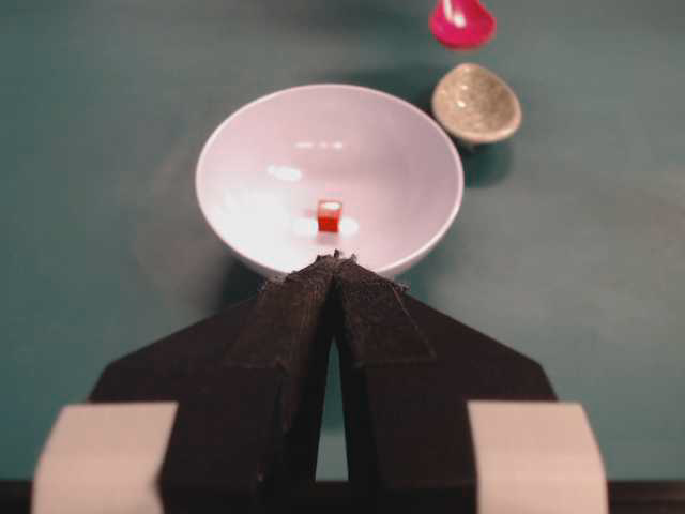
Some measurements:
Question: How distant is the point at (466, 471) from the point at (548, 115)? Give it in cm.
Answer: 28

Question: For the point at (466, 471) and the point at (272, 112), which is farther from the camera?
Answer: point at (272, 112)

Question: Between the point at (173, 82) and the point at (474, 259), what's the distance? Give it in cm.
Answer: 17

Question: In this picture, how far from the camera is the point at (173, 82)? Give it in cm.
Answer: 33

